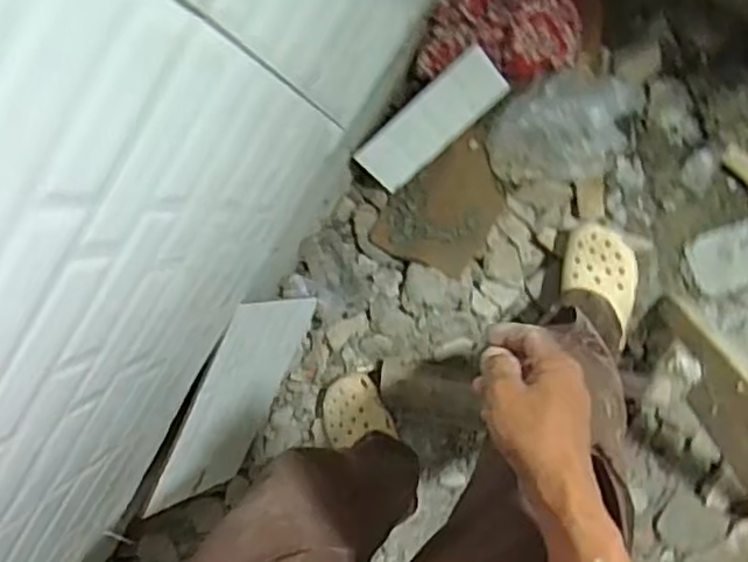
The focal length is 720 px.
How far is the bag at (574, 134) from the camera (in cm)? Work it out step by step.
Opposite edges: (485, 140), (627, 140)
True size ≈ 22.1 cm
Size in the image = 627 - 485 = 142 px
Distance = focal length · true size / size in the image = 720 · 22.1 / 142 = 112.1 cm
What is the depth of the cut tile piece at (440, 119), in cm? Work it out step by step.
Opposite edges: (371, 176), (494, 64)
True size ≈ 26.4 cm
Size in the image = √((494 - 371)² + (176 - 64)²) = 166 px
Distance = focal length · true size / size in the image = 720 · 26.4 / 166 = 114.5 cm
